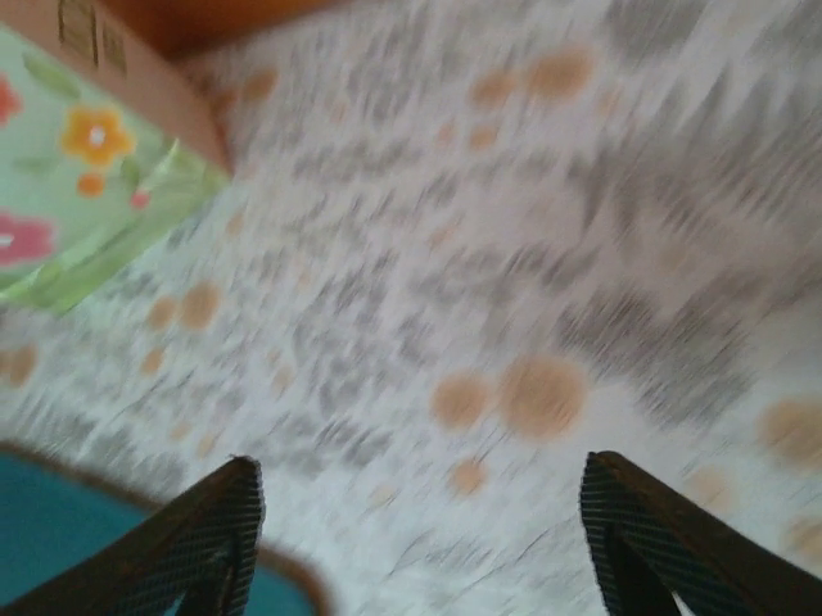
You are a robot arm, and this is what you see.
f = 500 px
Prompt: Do I correct left or right to get aligned with the paper bag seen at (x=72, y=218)?
Response: Left, judging by the image.

Prompt: In the approach direction, what's the distance between the fingertips and the paper bag (meters)?
Response: Approximately 0.273 m.

